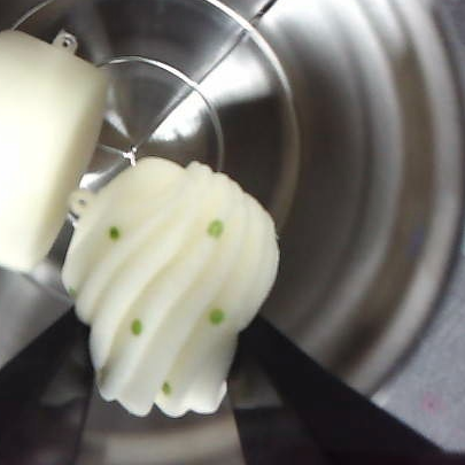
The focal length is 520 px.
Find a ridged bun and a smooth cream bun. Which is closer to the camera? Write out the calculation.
Ridged bun: at (171, 281), depth ≈ 9.4 cm
Smooth cream bun: at (10, 165), depth ≈ 11.9 cm
Compare the depths: 9.4 < 11.9
Closer: ridged bun
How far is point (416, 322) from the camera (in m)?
0.120
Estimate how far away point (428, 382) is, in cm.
27.0
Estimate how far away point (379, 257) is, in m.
0.129
